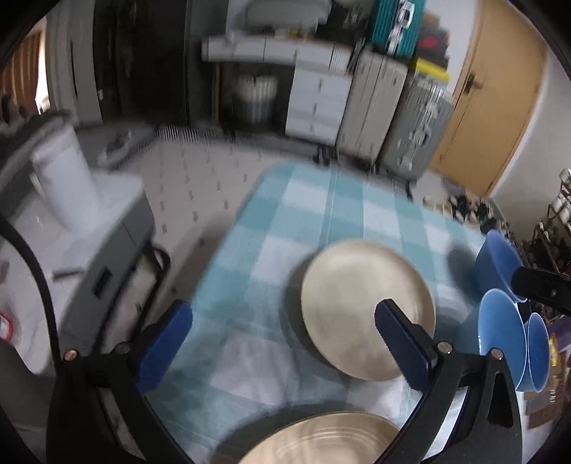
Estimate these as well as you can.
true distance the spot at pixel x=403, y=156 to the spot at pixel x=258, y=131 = 1.01 m
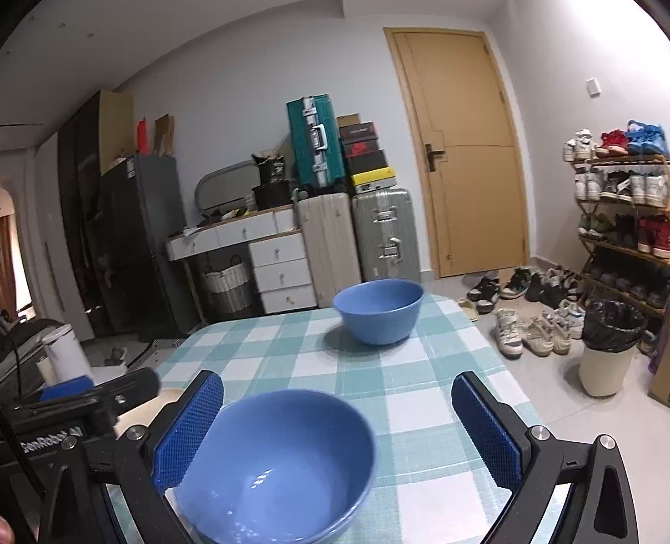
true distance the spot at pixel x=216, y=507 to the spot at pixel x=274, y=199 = 1.66 m
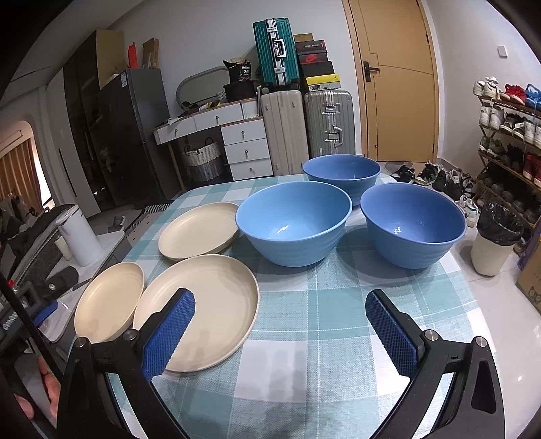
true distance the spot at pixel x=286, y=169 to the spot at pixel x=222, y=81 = 1.09 m
